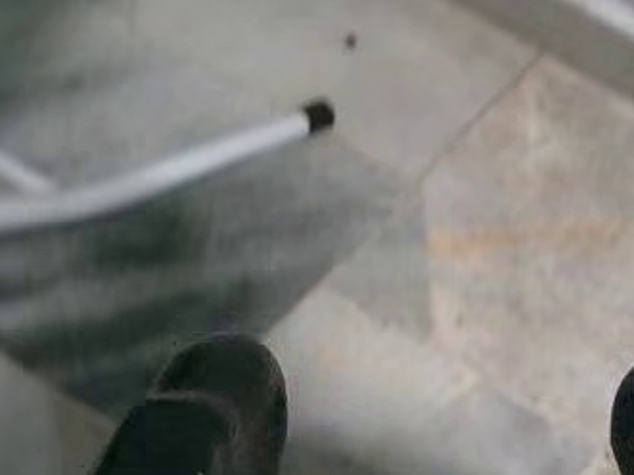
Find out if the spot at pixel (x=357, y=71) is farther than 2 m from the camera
No.
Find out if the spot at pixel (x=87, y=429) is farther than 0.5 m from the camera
Yes.
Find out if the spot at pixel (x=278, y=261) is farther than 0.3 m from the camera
Yes.
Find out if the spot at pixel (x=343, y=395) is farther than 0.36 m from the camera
Yes.
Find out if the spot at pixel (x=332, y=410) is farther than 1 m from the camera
No.
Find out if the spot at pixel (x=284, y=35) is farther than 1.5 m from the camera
No.
